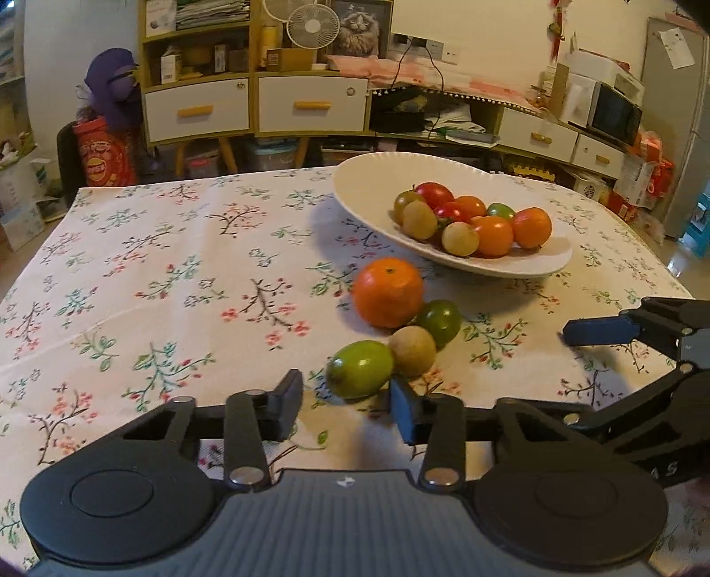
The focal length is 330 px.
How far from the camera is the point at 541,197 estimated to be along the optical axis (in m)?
0.391

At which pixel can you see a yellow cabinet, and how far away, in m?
[253,107], 0.921 m

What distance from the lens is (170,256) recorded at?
234 millimetres

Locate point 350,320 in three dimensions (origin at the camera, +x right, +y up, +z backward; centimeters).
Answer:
(0.4, -1.0, -20.4)

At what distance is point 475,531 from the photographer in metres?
0.044

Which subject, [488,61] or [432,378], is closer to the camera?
[432,378]

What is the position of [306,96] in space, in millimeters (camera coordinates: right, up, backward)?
(-127, 684, -929)

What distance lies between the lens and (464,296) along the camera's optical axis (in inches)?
8.88

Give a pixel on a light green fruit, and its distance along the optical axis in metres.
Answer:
(360, 375), 0.152 metres

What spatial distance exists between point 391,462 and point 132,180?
1381 millimetres

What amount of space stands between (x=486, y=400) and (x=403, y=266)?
3.55 inches

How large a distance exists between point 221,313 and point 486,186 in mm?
288

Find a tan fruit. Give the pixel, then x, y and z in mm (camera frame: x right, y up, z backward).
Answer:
(413, 351), at (35, -24, -167)

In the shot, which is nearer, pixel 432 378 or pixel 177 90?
pixel 432 378

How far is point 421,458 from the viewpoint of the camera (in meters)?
0.142

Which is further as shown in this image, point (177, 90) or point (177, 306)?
point (177, 90)

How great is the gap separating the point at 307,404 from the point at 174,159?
1215 mm

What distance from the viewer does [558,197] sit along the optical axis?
0.408 m

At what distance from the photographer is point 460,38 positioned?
1.025 metres

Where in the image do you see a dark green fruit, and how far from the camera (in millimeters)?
[440,321], 181 millimeters

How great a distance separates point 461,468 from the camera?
0.061 metres

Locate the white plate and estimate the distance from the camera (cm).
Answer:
[368, 195], 27.1 cm
